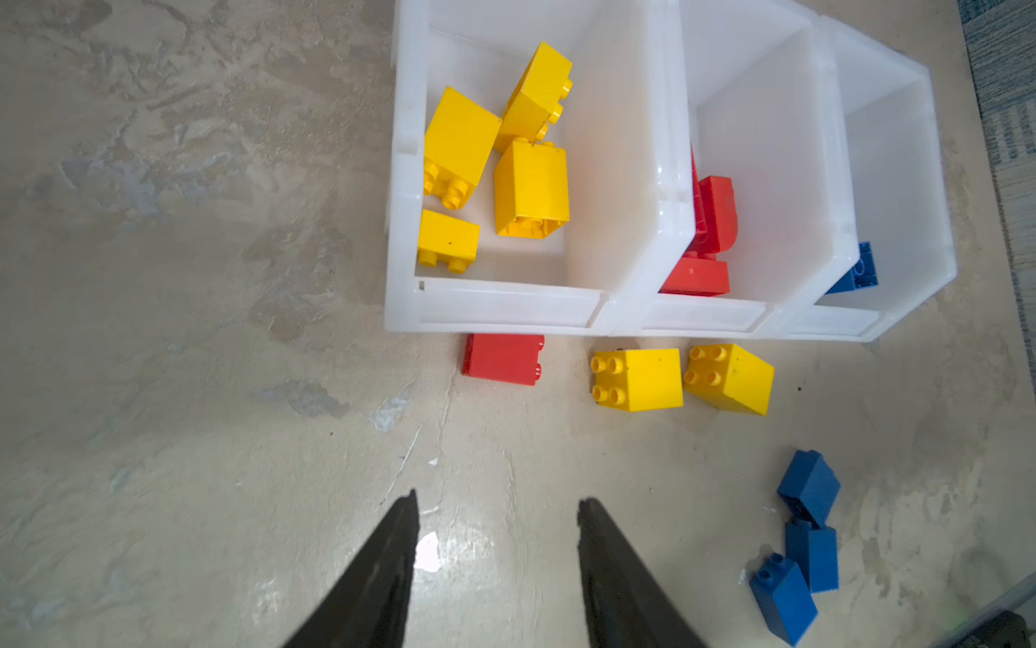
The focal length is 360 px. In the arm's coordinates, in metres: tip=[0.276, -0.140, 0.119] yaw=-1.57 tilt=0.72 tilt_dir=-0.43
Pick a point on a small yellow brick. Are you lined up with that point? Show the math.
Small yellow brick: pixel (448, 241)
Going straight down, the gripper lands at: (438, 454)
Gap right in the image ≈ -0.002 m
Gap up in the image ≈ 0.101 m
Image right, in the arm's axes = (cos(yaw), sin(yaw)) = (cos(-1.57), sin(-1.57)) = (0.001, -1.000)
Image up, in the arm's axes = (-sin(yaw), cos(yaw)) = (1.000, 0.001)
Move = gap right * image right + gap up * image up = -0.002 * (0.001, -1.000) + 0.101 * (1.000, 0.001) = (0.101, 0.002) m
Goal = tip + move = (0.276, -0.140) + (0.101, 0.002) = (0.377, -0.138) m
Length of the move = sqrt(0.101^2 + 0.002^2) = 0.101 m
Lined up (within 0.02 m)? 0.101 >= 0.02, so no
